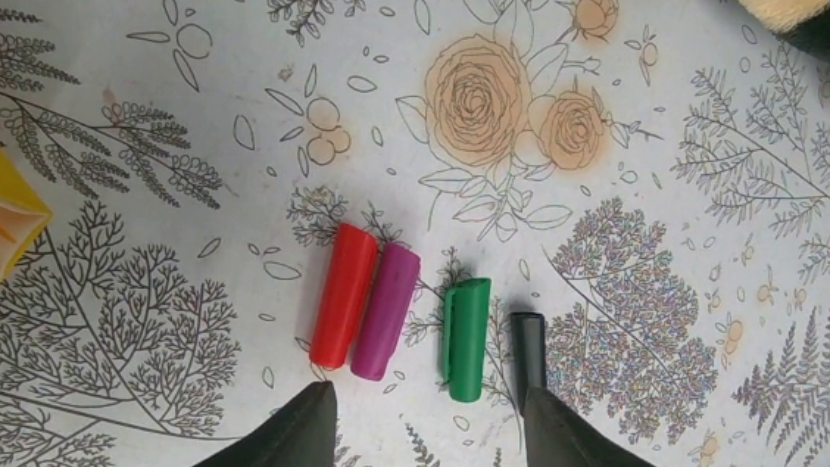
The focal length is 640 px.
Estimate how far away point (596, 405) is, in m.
0.262
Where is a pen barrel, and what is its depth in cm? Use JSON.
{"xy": [529, 348], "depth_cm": 22.3}
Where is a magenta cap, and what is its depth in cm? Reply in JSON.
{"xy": [399, 261], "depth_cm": 18.7}
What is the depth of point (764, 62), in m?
0.261
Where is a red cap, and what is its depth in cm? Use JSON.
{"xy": [355, 249], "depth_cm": 17.9}
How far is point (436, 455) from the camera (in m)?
0.226
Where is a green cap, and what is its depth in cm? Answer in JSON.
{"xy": [468, 296], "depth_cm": 20.4}
